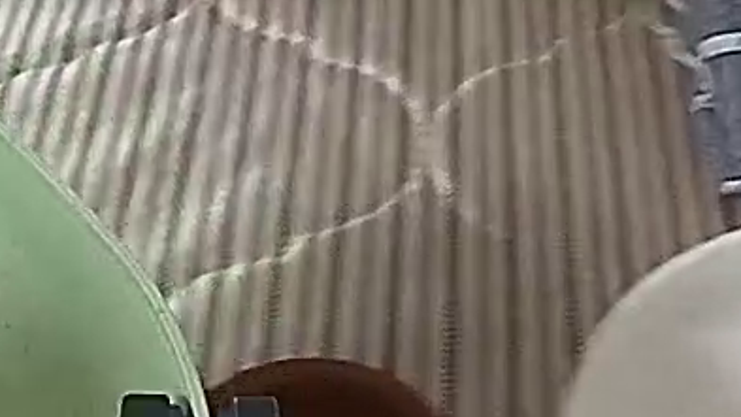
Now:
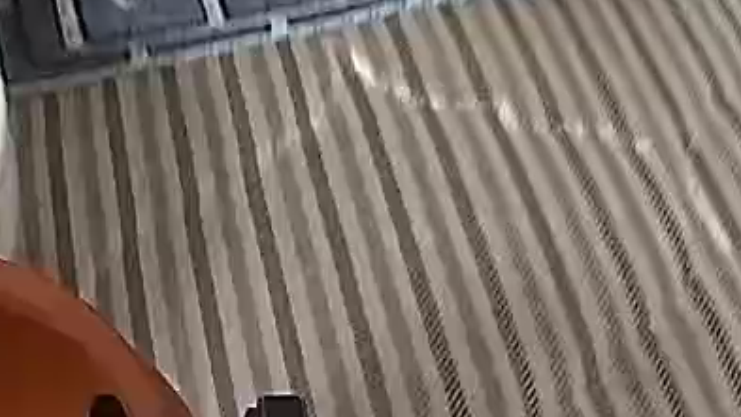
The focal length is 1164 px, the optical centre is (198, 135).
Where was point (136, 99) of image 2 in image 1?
out of view
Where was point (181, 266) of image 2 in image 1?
out of view
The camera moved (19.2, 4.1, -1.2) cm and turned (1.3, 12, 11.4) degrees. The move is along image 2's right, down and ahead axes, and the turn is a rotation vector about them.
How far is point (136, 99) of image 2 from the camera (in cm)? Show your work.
In image 1: out of view, so can't triangulate
Depth ≈ 30.2 cm
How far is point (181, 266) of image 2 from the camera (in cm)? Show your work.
In image 1: out of view, so can't triangulate
Depth ≈ 26.9 cm
